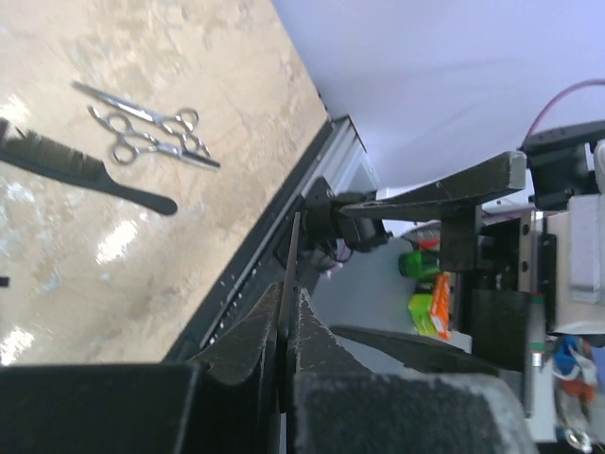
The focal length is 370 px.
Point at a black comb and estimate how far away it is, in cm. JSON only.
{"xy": [34, 153], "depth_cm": 32.6}
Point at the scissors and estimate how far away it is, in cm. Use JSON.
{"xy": [127, 132], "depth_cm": 39.7}
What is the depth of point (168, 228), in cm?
42.9
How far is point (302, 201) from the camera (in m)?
0.638
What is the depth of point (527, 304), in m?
0.182
